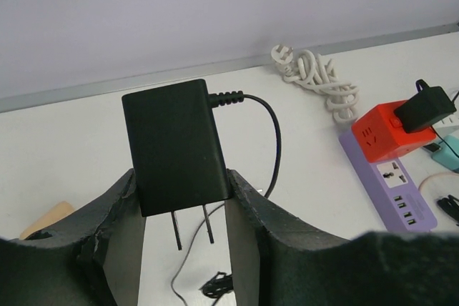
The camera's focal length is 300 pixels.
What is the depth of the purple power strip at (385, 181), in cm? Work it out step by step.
True size ≈ 6.0 cm
Endpoints: (367, 193), (405, 170)
Apparent size = √((405 - 367)² + (193 - 170)²) = 44 px
Distance = focal length · true size / apparent size = 300 · 6.0 / 44 = 40.9 cm
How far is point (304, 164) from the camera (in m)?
0.471
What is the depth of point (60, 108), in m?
0.488
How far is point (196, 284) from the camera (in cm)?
37.9
